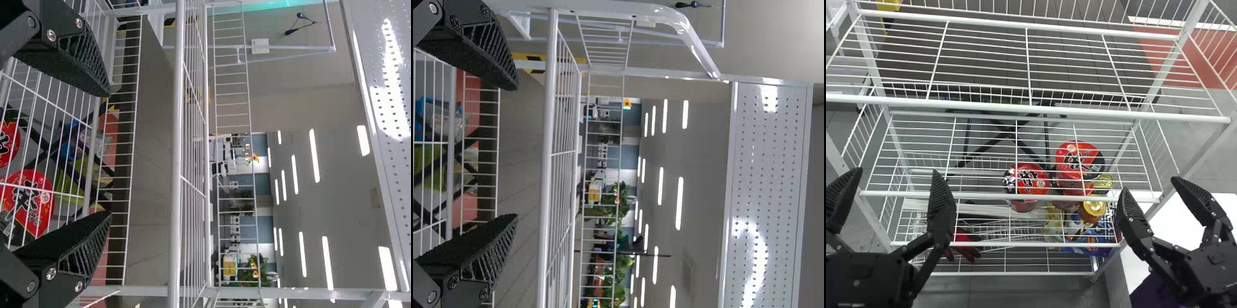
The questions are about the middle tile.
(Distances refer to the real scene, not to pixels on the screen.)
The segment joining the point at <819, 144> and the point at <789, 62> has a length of 0.7 metres.
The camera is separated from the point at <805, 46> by 1.5 metres.
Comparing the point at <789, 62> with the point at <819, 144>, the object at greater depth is the point at <819, 144>.
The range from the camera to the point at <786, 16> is 1.5 metres.
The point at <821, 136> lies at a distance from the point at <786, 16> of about 0.9 metres.
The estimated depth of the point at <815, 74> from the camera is 1.5 metres.
